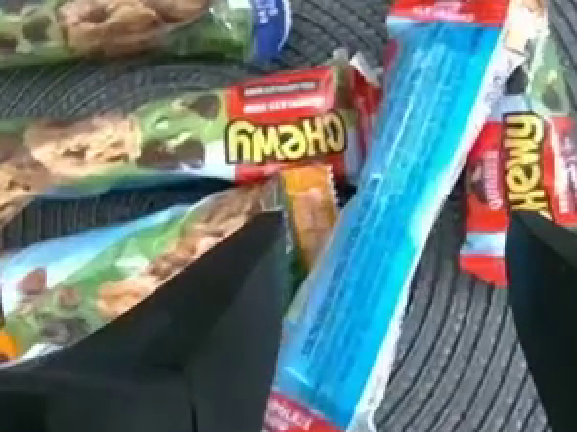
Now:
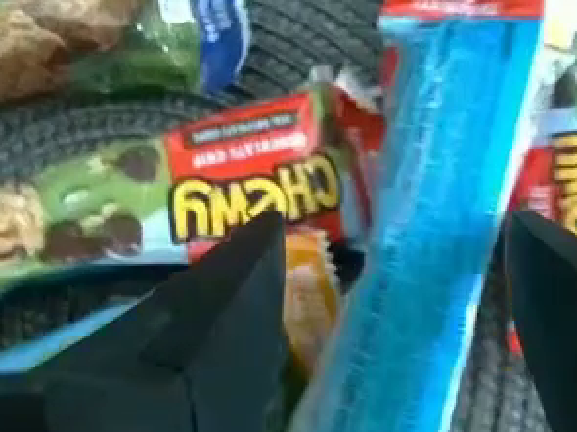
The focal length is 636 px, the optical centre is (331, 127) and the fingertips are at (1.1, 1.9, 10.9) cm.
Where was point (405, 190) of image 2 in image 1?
[389, 142]
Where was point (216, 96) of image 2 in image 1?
[261, 64]
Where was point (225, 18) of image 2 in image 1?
[274, 7]
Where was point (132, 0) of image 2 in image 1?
out of view
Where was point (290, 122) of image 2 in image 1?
[314, 87]
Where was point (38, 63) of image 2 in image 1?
[138, 30]
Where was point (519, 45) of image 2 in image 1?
[483, 46]
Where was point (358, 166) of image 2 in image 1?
[361, 124]
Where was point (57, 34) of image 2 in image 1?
[154, 10]
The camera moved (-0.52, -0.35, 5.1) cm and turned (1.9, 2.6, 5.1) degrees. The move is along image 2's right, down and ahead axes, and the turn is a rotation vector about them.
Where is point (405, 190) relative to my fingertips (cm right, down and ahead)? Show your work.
Same point in image 1: (389, 142)
Lens distortion: small
Corrected for the turn = (389, 142) rotated by (-1.9, -2.6, -5.1) degrees = (362, 159)
Parallax in x = 362 - 405 = -43 px
Pixels from centre = 362 - 331 = 31 px
Depth = (focal length * move right - pixels from centre * move ahead) / parallax = (636 * (-0.52) - 31 * 5.1) / (-43) = (-330.72 - 158.1) / (-43) = -488.82 / (-43) = 11.4 cm
Right of the camera = (x - centre x) * depth / focal length = (405 - 331) * 11.4 / 636 = 1.3 cm
Down from the camera = (y - centre y) * depth / focal length = (190 - 127) * 11.4 / 636 = 1.1 cm
From the fingertips = (right, down, depth) - fingertips = (1.3, 1.1, 11.4) - (1.1, 1.9, 10.9) = (0.2, -0.8, 0.5) cm
Between the fingers? maybe
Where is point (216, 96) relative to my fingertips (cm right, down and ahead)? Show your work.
Same point in image 1: (261, 64)
Lens distortion: small, but the shift is too small to rely on once the turn is undone
Estimated depth ~ 14.8 cm
Right of the camera = (x - centre x) * depth / focal length = (216 - 331) * 14.8 / 636 = -2.7 cm
Down from the camera = (y - centre y) * depth / focal length = (96 - 127) * 14.8 / 636 = -0.7 cm
From the fingertips = (right, down, depth) - fingertips = (-2.7, -0.7, 14.8) - (1.1, 1.9, 10.9) = (-3.8, -2.6, 3.9) cm
Between the fingers? no
